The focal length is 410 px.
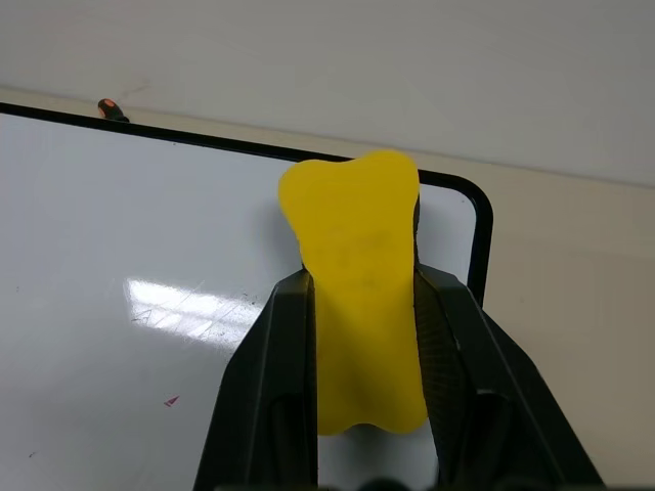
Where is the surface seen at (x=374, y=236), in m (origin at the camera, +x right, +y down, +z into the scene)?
(0.013, -0.002, 0.100)

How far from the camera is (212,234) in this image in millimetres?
134

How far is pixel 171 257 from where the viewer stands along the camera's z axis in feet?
0.438

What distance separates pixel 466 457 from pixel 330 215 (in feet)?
0.196

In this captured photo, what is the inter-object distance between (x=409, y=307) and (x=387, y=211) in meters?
0.024

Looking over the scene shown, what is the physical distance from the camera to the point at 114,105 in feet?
0.596

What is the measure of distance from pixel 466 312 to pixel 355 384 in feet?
0.116

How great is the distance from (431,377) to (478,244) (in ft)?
0.199

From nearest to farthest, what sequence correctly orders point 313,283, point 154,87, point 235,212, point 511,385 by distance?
1. point 511,385
2. point 313,283
3. point 235,212
4. point 154,87

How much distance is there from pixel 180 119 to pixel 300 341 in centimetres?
14.2

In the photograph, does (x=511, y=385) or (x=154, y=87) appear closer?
(x=511, y=385)

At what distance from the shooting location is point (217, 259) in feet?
0.432

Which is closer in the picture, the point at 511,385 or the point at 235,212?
the point at 511,385

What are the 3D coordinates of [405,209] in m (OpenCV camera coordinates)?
(0.021, -0.009, 0.101)

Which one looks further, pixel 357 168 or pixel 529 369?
pixel 357 168

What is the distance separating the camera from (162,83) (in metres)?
0.190

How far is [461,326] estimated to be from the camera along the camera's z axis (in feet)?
0.229

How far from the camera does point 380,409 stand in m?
0.093

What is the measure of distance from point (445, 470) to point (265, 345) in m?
0.040

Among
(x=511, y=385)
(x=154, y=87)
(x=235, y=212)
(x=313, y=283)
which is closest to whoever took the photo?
(x=511, y=385)

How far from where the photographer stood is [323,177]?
104 millimetres

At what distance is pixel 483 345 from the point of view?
0.221 feet

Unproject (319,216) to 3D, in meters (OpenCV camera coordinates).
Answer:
(-0.001, -0.007, 0.102)
